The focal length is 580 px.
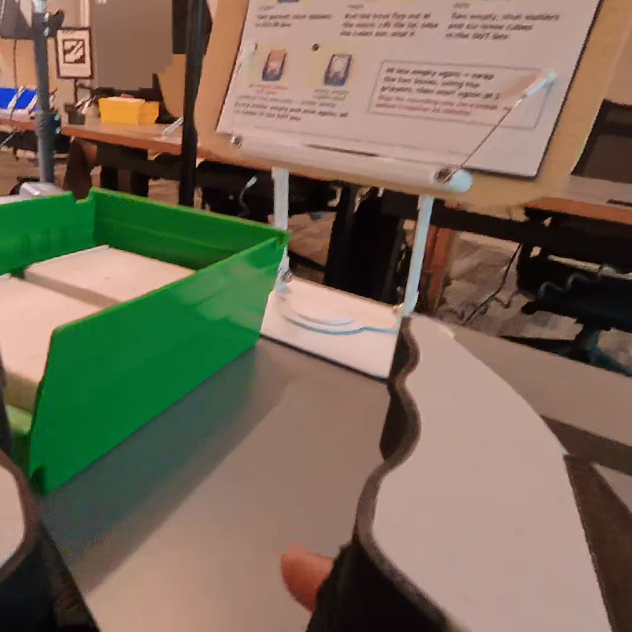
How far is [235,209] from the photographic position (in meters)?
2.182

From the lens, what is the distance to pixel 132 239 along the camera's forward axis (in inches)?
20.85

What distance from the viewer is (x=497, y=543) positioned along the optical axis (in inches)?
3.06

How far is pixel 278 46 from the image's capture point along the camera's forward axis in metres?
0.539

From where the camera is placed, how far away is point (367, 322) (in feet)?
1.954

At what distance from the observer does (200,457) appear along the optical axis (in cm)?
33.8

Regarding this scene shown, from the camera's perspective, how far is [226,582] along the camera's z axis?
0.838 ft

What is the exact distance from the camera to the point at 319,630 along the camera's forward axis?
23.6cm

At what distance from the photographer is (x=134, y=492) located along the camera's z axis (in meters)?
0.296
